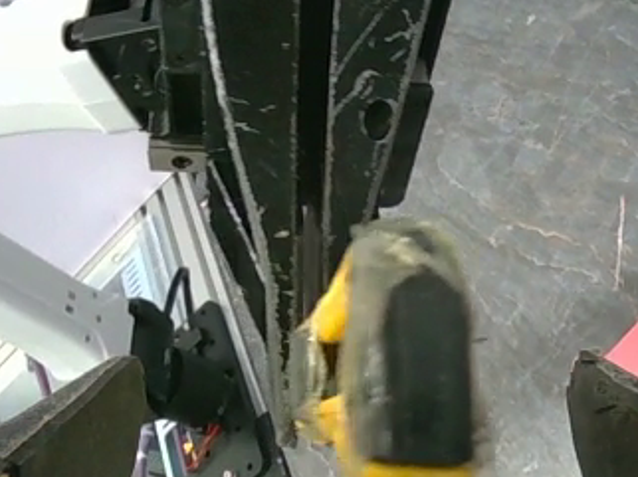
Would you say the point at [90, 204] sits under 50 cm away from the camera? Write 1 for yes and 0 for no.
0
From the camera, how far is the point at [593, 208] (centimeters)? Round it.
53 cm
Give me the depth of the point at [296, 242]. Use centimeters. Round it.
18 cm
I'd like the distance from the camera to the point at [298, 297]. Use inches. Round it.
7 in
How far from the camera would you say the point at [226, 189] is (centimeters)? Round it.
21 cm
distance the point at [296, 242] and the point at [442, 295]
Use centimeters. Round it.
11 cm
